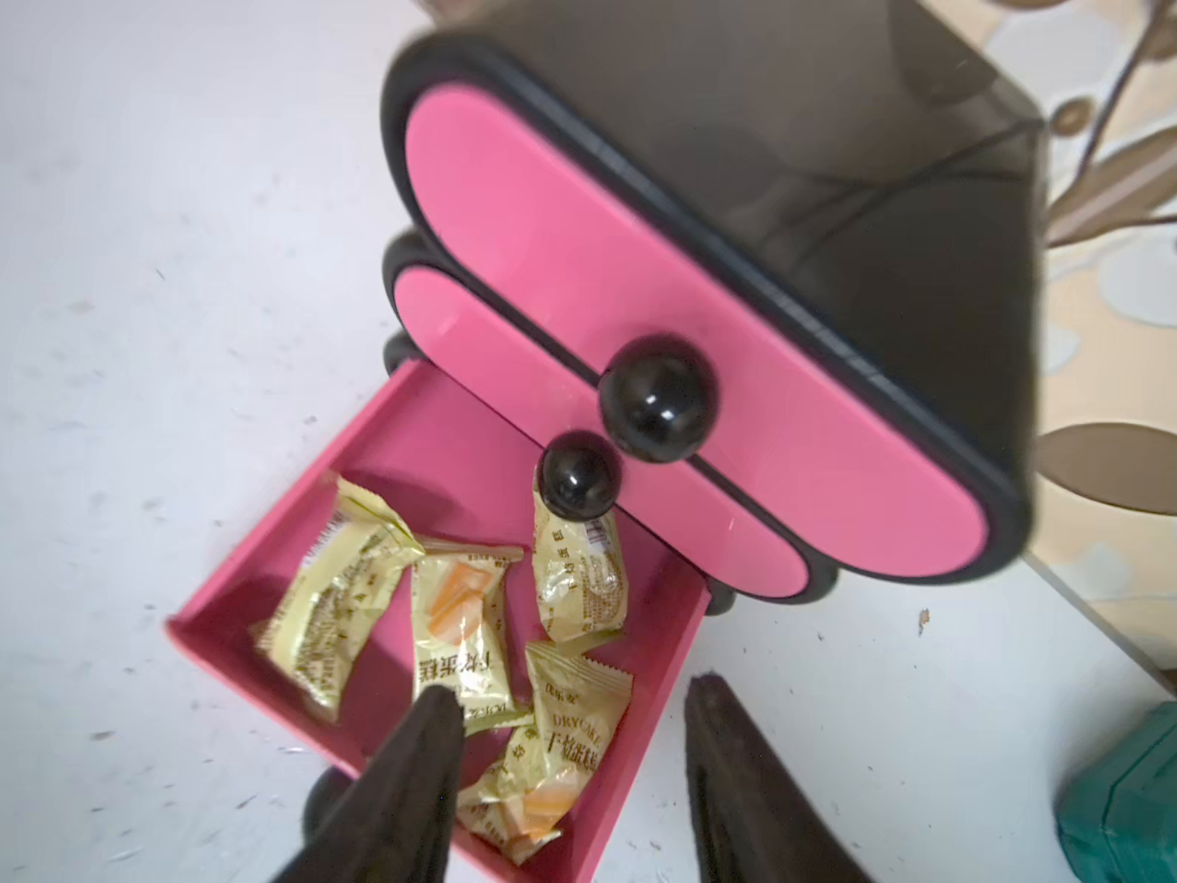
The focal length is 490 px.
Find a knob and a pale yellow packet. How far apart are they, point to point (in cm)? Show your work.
Knob: at (660, 384), depth ≈ 11.6 cm
Pale yellow packet: at (336, 599), depth ≈ 18.9 cm
Gap across the image ≈ 13.0 cm
Depth gap = 18.9 − 11.6 = 7.3 cm
Distance = √(gap across the image² + depth gap²) = √(13.0² + 7.3²) = 14.9 cm
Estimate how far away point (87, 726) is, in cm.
18.2
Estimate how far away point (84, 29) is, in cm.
28.6
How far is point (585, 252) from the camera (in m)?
0.120
